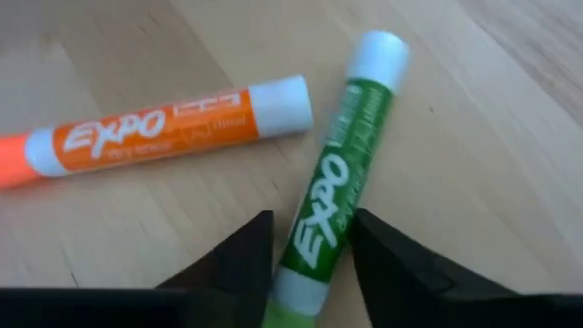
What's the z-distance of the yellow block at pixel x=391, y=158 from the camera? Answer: Yellow block not visible
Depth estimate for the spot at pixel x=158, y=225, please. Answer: About 11.9cm
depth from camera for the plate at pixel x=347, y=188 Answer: Not in the image
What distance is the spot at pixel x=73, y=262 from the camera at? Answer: About 11.5cm
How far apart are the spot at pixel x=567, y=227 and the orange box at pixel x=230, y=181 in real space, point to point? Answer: Not in view
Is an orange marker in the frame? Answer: Yes
